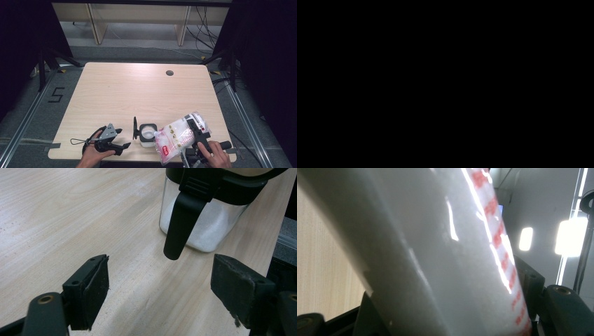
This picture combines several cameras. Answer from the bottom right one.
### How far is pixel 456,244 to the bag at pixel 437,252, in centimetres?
about 0.7 centimetres

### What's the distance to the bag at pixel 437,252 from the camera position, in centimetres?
about 4.9 centimetres

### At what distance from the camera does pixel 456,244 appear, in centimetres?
about 5.0 centimetres

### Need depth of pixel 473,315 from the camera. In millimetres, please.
about 58 millimetres

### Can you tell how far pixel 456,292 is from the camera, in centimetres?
about 5.4 centimetres

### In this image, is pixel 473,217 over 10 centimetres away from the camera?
nope

